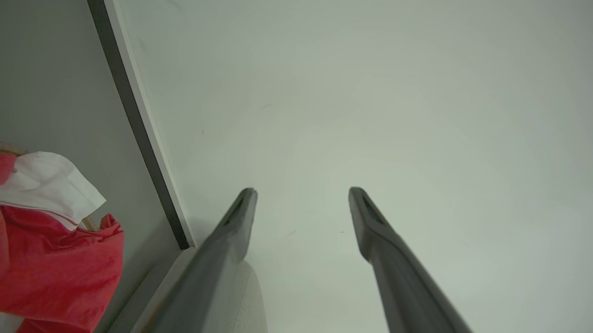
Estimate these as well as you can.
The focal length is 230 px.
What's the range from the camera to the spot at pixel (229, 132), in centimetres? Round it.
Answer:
59 centimetres
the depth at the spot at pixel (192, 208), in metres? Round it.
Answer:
0.75 metres
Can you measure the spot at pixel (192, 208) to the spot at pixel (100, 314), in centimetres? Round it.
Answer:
42 centimetres
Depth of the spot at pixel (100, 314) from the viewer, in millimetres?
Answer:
351 millimetres
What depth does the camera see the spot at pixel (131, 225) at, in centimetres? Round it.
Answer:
63 centimetres
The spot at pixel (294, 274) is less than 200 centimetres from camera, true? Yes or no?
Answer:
yes
